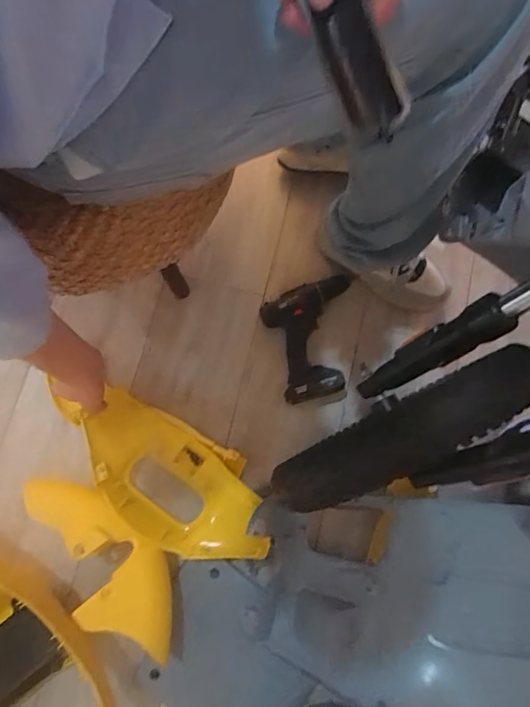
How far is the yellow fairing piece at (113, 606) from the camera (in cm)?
62.5
